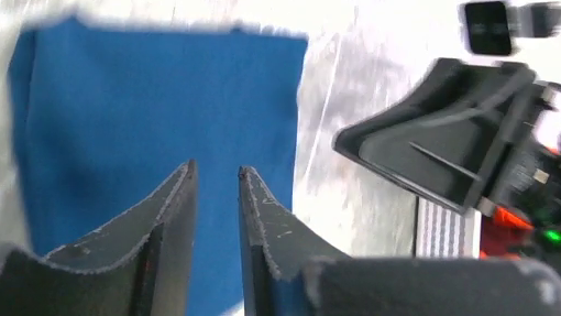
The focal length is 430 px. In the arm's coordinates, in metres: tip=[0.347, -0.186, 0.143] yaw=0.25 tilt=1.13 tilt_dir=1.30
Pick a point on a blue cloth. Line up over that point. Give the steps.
Blue cloth: at (117, 104)
Spot straight below the gripper: (70, 157)
Offset right in the image ≈ 0.027 m
Offset up in the image ≈ 0.030 m
Image right, in the arm's axes = (cos(yaw), sin(yaw)) = (cos(0.25), sin(0.25)) = (0.969, 0.247)
Image up, in the arm's axes = (-sin(yaw), cos(yaw)) = (-0.247, 0.969)
Move = offset right × image right + offset up × image up = 0.027 × (0.969, 0.247) + 0.030 × (-0.247, 0.969) = (0.019, 0.036) m
Target = tip + move = (0.347, -0.186) + (0.019, 0.036) = (0.366, -0.150) m
Length of the move = √(0.019² + 0.036²) = 0.041 m
Already lined up (within 0.02 m)? 0.041 ≥ 0.02, so no
